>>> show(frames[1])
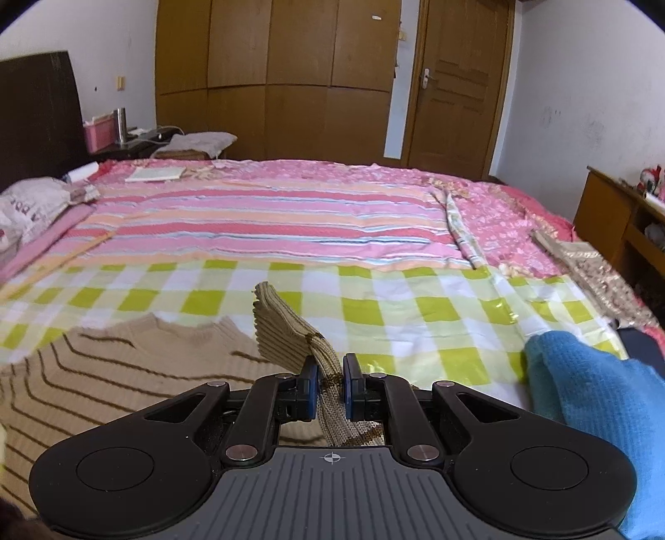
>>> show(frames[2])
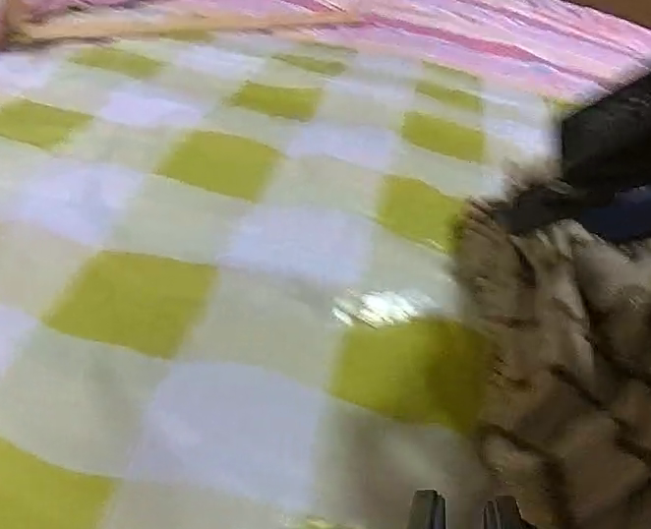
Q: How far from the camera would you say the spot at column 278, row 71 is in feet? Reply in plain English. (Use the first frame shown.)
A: Somewhere near 5.4 feet.
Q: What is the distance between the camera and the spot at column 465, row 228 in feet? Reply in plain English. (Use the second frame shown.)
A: About 1.1 feet.
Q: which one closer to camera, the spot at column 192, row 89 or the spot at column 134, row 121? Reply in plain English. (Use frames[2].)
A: Should be the spot at column 134, row 121.
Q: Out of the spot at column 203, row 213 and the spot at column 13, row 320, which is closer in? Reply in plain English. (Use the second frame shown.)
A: The nearer one is the spot at column 13, row 320.
